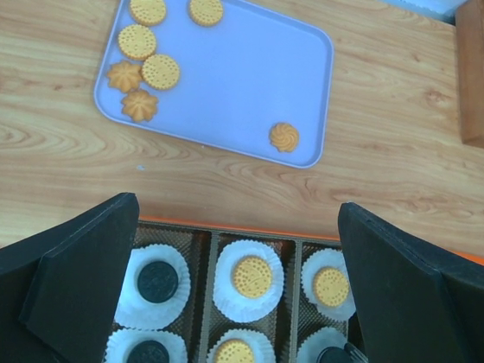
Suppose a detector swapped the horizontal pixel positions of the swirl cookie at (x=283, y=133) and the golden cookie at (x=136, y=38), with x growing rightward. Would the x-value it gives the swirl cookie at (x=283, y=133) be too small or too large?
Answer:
too small
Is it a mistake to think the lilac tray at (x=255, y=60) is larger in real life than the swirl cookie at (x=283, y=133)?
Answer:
no
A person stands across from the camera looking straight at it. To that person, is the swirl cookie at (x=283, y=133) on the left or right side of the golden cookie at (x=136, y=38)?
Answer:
left
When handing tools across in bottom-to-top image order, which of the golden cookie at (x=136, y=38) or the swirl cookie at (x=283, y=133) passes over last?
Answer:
the golden cookie
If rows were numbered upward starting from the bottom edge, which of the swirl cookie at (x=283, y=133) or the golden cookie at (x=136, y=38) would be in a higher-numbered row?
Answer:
the golden cookie
